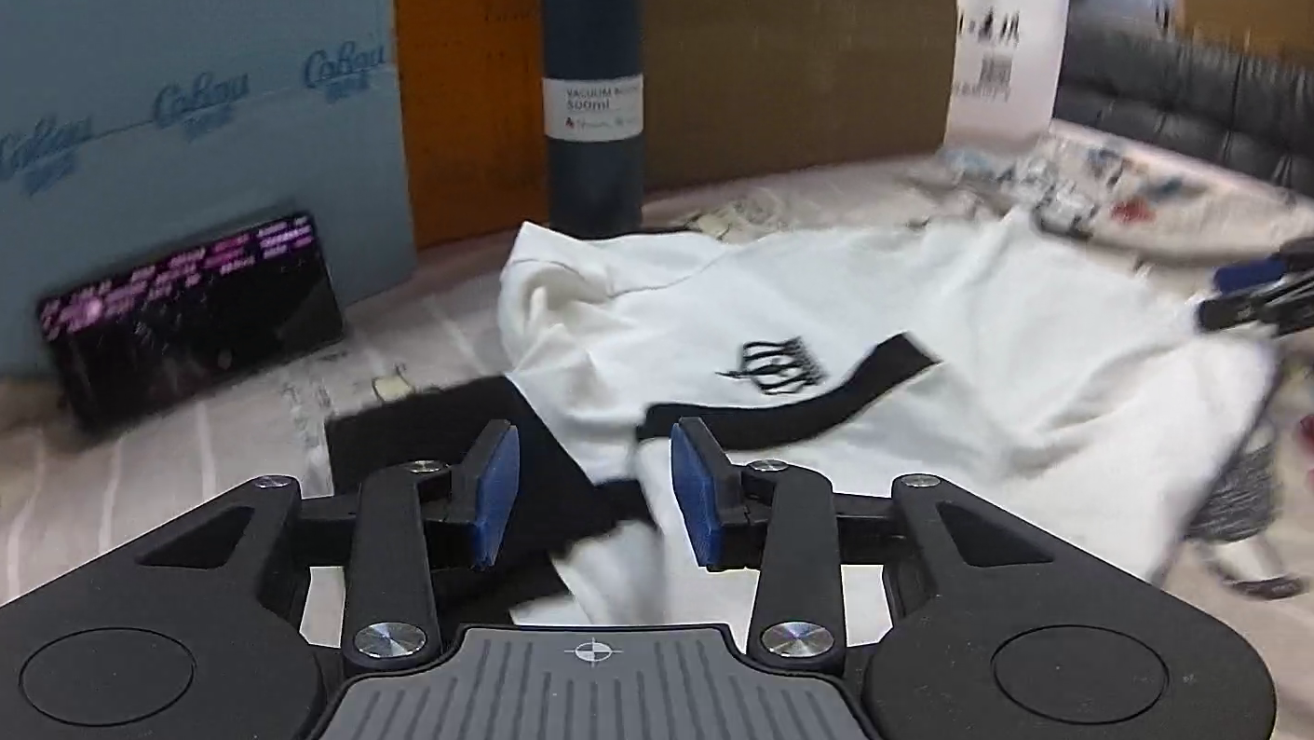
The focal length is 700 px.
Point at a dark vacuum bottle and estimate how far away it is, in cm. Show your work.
Location: (591, 74)
Opposite edges: (542, 76), (643, 73)
Span in pixels = sqrt((643 - 542)^2 + (76 - 73)^2) = 101 px
Physical span ≈ 6.6 cm
Distance from the camera = focal length * physical span / span in pixels = 700 * 6.6 / 101 = 45.7 cm
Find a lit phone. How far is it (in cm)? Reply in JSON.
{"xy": [189, 316], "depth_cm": 30.0}
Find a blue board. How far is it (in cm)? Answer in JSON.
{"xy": [110, 74], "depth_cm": 25.8}
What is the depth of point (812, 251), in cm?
37.3
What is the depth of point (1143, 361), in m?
0.268
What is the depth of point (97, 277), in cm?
27.3
